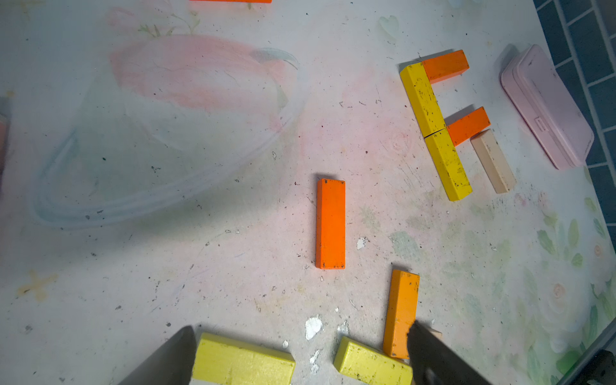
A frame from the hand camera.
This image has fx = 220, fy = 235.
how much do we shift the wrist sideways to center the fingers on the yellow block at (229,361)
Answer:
62 mm to the left
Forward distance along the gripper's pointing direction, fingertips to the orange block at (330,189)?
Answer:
148 mm
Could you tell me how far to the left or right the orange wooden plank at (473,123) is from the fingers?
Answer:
244 mm to the right
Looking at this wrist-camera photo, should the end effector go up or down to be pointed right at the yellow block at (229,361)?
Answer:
Down
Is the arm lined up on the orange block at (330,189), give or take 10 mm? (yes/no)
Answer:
No
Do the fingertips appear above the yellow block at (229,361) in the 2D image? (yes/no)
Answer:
Yes
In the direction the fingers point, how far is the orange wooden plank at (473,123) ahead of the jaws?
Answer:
259 mm
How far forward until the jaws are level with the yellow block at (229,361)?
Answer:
46 mm
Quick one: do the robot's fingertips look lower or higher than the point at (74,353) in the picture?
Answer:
Higher
